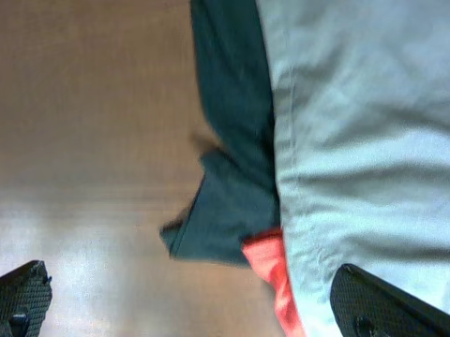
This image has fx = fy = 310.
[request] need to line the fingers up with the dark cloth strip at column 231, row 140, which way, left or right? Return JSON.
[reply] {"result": "right"}
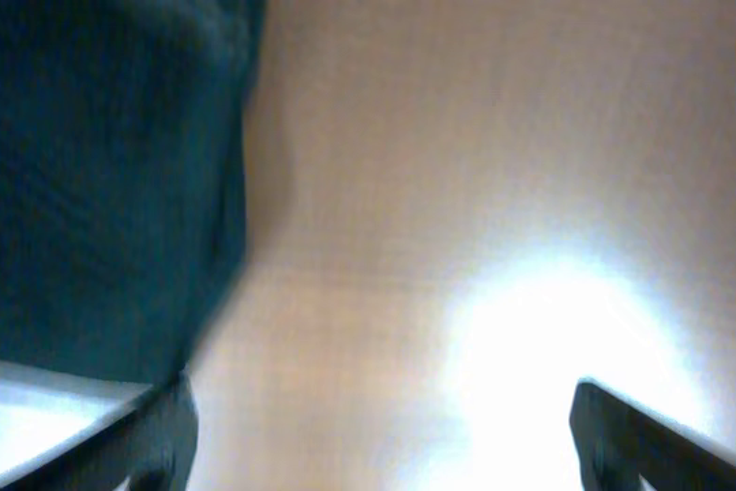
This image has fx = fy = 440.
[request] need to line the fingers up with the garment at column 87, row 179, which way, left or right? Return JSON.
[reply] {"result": "left"}
